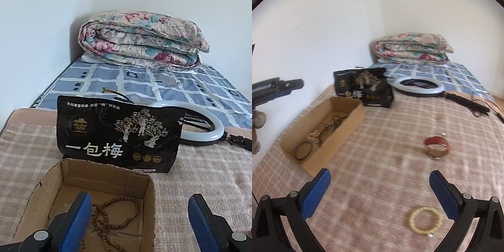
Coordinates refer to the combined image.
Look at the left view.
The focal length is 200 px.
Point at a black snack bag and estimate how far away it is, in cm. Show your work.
Pixel: (118, 135)
Endpoints: (56, 126), (178, 141)
Span in the image = √((178 − 56)² + (141 − 126)²) = 123 px
Actual span ≈ 23.4 cm
Depth = focal length × actual span ÷ span in the image = 200 × 23.4 ÷ 123 = 38.0 cm
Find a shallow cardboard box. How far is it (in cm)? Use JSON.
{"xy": [149, 200], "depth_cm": 30.4}
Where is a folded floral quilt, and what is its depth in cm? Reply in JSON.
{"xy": [141, 38], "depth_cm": 98.8}
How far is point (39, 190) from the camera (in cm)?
27.3
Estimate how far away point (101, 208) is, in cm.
31.2
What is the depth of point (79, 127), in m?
0.360
